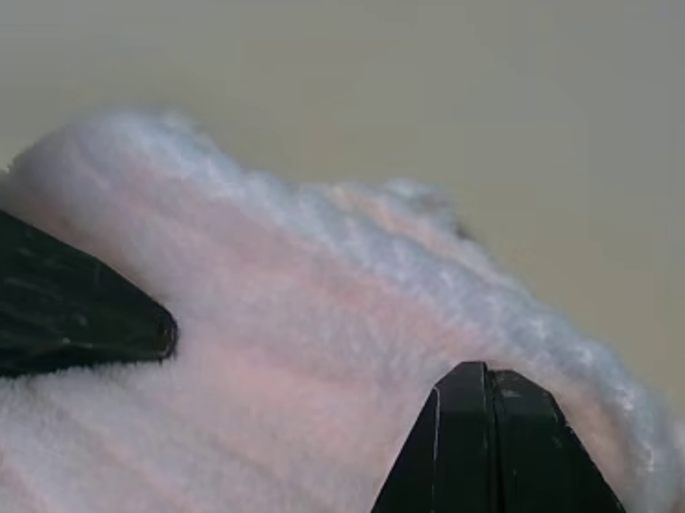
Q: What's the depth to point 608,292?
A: 18.6 centimeters
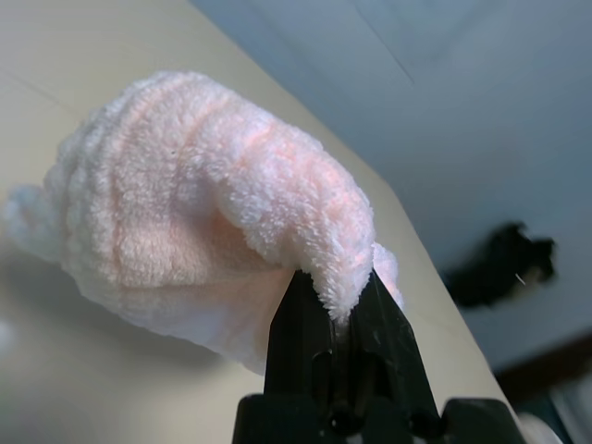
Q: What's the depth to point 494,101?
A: 99.3 centimeters
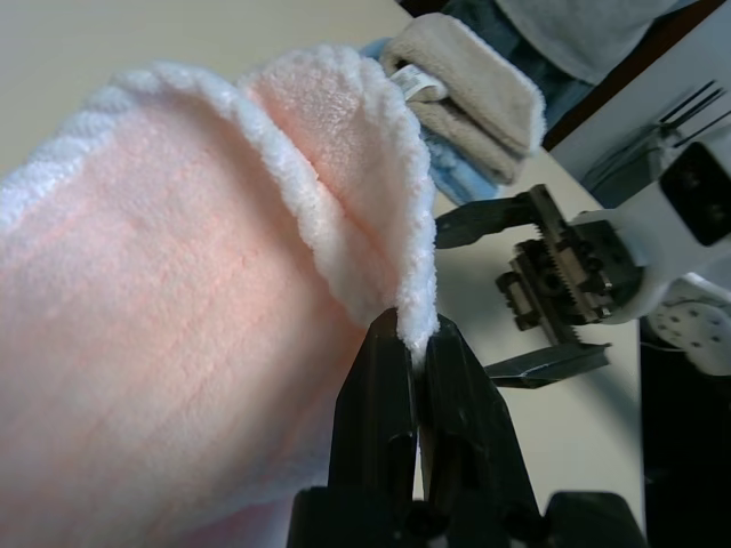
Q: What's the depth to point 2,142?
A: 20.8 centimeters
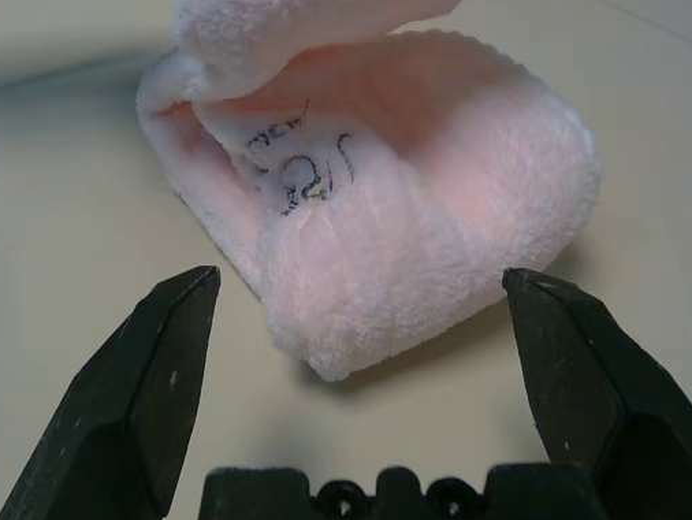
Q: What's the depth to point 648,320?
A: 22.4 centimeters
